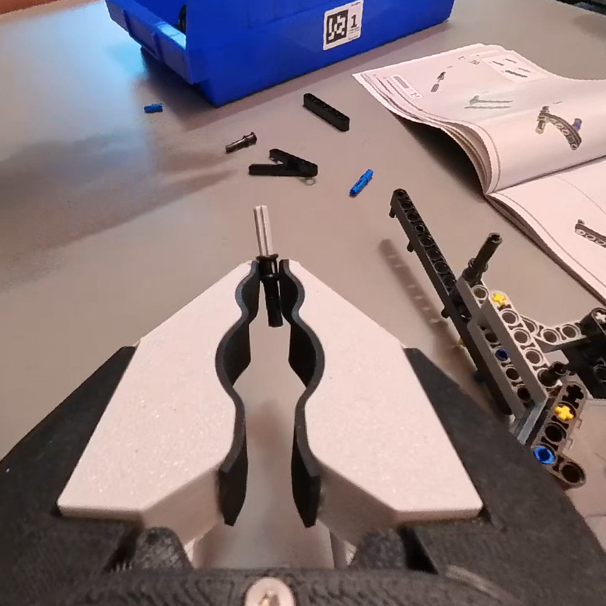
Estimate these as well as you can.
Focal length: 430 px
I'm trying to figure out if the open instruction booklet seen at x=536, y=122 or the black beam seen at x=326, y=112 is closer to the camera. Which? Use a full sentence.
Weighing the open instruction booklet seen at x=536, y=122 against the black beam seen at x=326, y=112 for camera distance, the nearer is the open instruction booklet.
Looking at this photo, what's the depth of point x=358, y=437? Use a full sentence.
The estimated depth of point x=358, y=437 from the camera is 3.0 inches.
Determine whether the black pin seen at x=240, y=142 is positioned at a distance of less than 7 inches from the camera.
no
